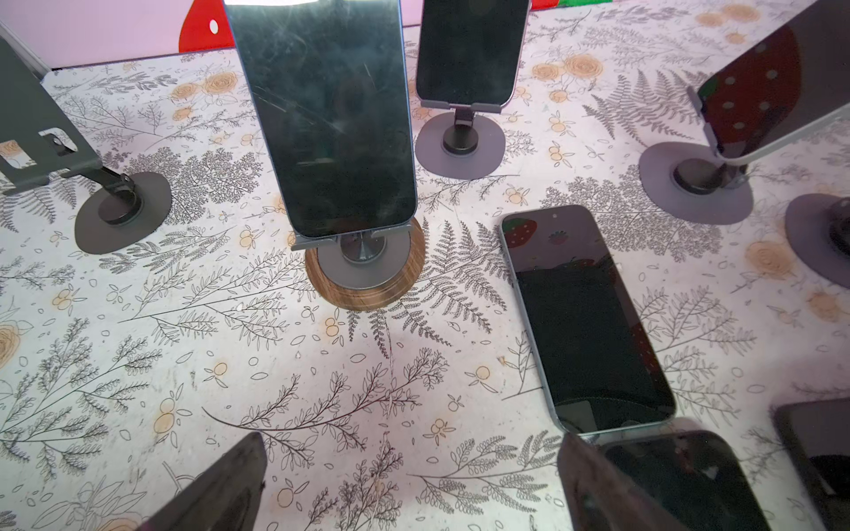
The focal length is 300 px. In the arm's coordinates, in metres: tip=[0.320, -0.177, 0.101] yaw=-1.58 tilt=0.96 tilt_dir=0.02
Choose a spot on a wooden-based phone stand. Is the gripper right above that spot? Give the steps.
Wooden-based phone stand: at (365, 275)
Where the gripper would land: (418, 451)
Error right in the picture ~ -0.035 m
Error up in the picture ~ 0.106 m
Picture right, in the arm's axes = (cos(yaw), sin(yaw)) = (cos(-1.58), sin(-1.58)) = (-0.009, -1.000)
Picture up, in the arm's axes = (-sin(yaw), cos(yaw)) = (1.000, -0.009)
Move = error right * picture right + error up * picture up = -0.035 * (-0.009, -1.000) + 0.106 * (1.000, -0.009) = (0.106, 0.034) m
New position = tip + move = (0.320, -0.177) + (0.106, 0.034) = (0.426, -0.143) m
Length of the move = sqrt(0.106**2 + 0.034**2) = 0.111 m
Lined up (within 0.02 m)? 0.111 >= 0.02, so no
